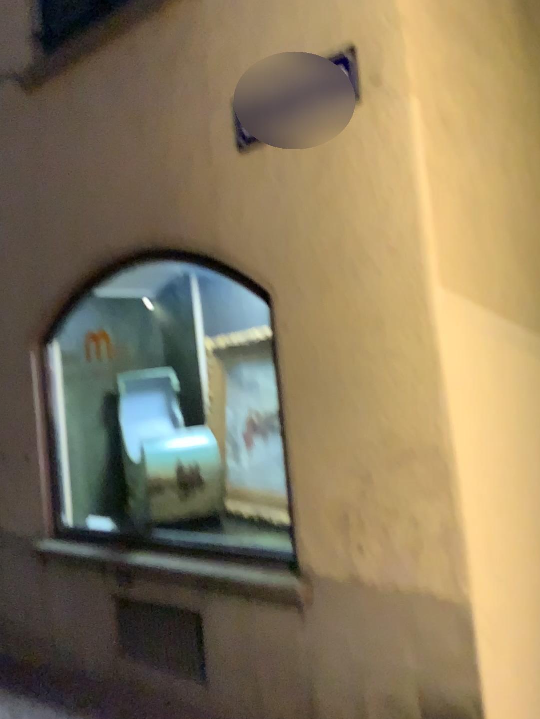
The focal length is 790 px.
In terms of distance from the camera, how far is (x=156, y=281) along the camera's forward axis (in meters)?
3.90

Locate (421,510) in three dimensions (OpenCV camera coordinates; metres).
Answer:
(0.51, 0.50, 2.67)

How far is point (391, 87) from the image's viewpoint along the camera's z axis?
2.65 metres

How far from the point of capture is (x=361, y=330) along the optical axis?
9.20 ft

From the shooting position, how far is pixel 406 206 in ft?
8.53

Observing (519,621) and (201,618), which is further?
(201,618)

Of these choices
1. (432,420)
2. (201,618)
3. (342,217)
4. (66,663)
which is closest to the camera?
(432,420)

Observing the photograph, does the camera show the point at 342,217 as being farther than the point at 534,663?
No

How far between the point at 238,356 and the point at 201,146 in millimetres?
1379

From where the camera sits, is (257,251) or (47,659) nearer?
(257,251)

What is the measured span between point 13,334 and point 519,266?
2.76 m

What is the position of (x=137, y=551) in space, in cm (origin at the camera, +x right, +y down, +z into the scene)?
(-64, 92, 386)

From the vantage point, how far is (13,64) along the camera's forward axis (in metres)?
4.33

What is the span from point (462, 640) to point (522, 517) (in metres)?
0.77

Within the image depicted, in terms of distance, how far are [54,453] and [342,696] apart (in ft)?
7.54

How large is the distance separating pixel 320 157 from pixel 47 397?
238cm

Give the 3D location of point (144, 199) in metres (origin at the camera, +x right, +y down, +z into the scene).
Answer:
(-0.59, -0.75, 3.68)

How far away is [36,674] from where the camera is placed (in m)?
4.08

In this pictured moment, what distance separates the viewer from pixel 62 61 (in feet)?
13.3

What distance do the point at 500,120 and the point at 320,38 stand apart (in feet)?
3.83

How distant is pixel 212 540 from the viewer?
11.6 ft

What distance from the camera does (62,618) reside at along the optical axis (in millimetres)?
4346

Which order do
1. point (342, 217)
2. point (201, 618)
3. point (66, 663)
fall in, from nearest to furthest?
point (342, 217) → point (201, 618) → point (66, 663)
